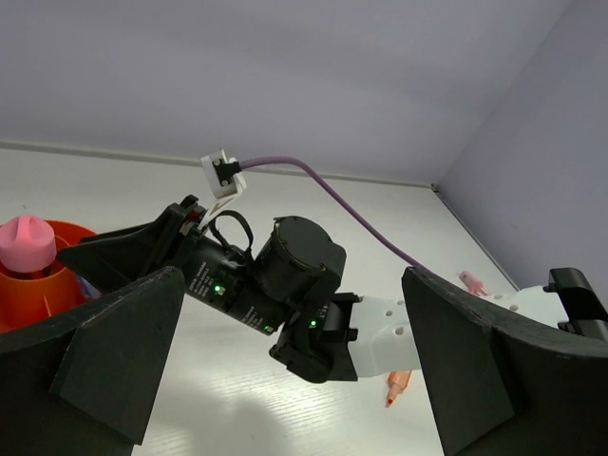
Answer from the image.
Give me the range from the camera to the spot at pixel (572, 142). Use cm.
That's 78.6 cm.

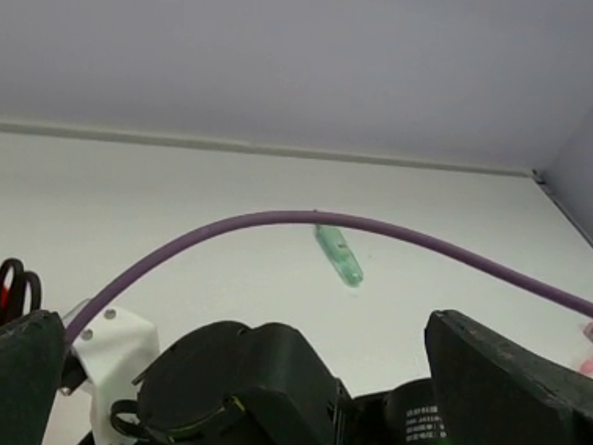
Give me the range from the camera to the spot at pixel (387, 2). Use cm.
That's 74.9 cm.

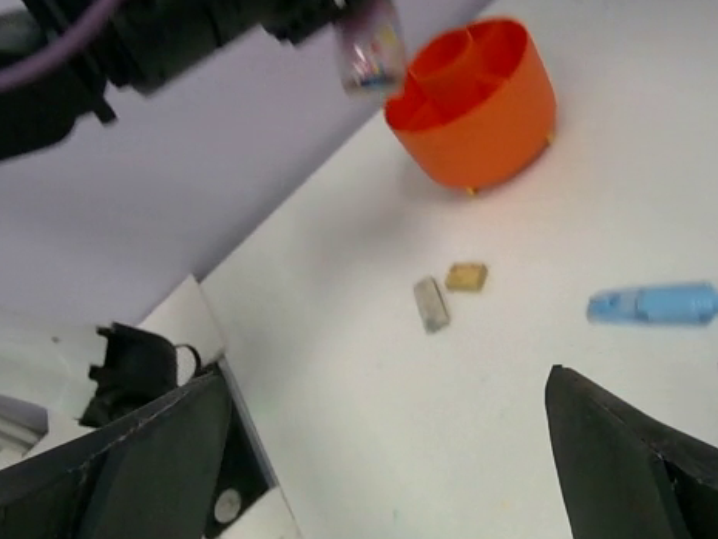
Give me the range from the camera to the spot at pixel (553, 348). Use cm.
That's 43.6 cm.

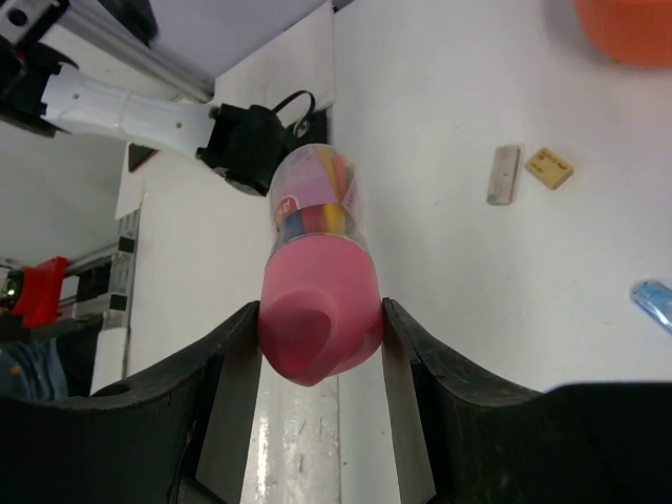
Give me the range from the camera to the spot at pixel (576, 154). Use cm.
That's 34.8 cm.

